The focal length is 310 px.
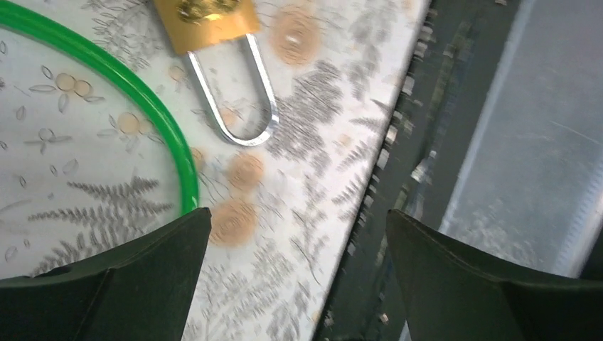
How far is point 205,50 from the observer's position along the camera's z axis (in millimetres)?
198

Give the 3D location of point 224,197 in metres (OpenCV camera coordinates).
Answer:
(-0.058, 0.017, 0.228)

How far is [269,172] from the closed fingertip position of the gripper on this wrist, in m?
0.095

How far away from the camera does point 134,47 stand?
180 mm

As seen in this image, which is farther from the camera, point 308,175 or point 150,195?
point 308,175

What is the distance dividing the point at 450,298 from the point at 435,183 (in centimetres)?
26.6

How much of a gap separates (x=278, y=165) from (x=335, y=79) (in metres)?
0.083

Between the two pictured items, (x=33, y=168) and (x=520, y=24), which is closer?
(x=33, y=168)

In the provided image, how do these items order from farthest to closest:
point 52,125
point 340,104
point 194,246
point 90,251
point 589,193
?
point 589,193 > point 340,104 > point 90,251 > point 52,125 > point 194,246

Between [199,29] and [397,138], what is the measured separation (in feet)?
0.641

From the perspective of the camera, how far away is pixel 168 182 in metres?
0.207

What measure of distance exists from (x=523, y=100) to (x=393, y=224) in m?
0.340

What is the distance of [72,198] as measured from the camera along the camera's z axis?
184mm

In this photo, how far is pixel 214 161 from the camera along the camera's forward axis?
0.714 feet

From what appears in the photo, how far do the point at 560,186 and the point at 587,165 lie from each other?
75mm

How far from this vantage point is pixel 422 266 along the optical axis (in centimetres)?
10.4

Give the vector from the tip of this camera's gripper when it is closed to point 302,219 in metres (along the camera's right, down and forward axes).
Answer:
(0.002, 0.020, 0.115)

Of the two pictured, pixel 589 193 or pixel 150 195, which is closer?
pixel 150 195

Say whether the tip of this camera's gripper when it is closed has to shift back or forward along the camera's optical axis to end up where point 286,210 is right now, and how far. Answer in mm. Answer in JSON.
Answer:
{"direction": "forward", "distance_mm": 105}

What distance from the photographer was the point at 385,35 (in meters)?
0.258

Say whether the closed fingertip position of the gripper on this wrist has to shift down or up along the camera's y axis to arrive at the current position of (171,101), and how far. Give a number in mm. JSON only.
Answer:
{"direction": "up", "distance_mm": 65}

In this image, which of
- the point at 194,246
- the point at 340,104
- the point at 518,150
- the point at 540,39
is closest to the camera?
the point at 194,246

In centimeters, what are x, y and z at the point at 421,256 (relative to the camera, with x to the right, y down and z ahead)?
(4.1, 2.8, 10.5)

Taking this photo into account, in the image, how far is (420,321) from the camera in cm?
10.6

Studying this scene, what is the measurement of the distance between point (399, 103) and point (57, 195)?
268 mm

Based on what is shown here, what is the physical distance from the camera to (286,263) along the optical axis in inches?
10.53

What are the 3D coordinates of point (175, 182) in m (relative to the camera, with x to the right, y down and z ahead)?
(-0.087, 0.006, 0.208)
